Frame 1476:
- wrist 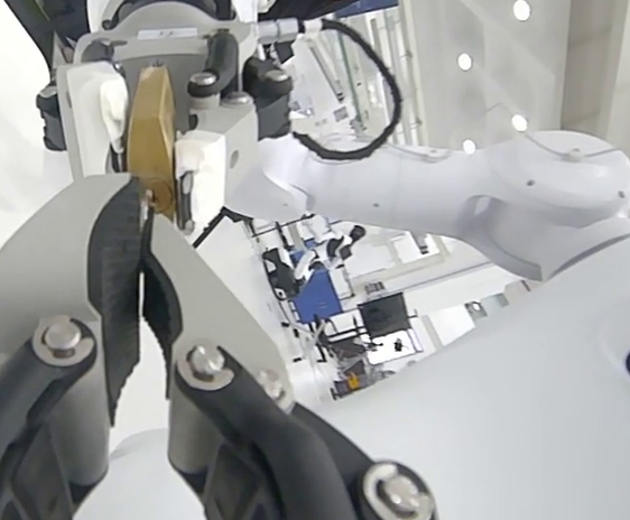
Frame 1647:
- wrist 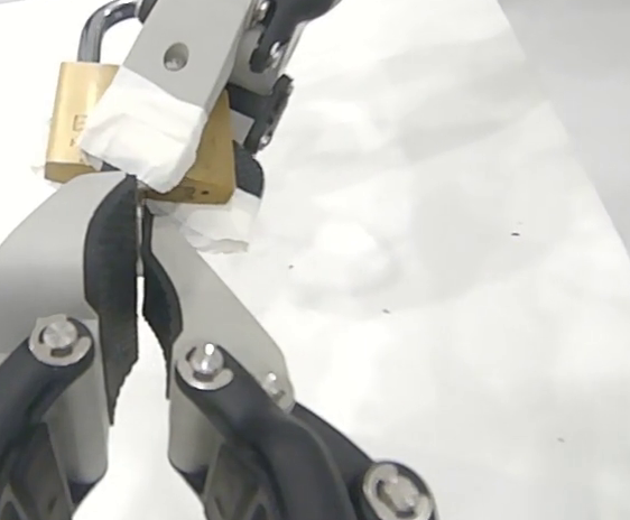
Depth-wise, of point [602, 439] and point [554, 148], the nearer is point [602, 439].
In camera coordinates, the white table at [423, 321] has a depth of 0.33 m.
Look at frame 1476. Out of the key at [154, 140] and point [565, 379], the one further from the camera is point [565, 379].
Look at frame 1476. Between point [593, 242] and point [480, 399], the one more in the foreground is point [480, 399].
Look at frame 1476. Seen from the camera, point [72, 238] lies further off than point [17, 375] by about 0.02 m.
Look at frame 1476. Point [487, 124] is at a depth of 6.50 m.
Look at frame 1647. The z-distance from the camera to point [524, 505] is 0.28 m.
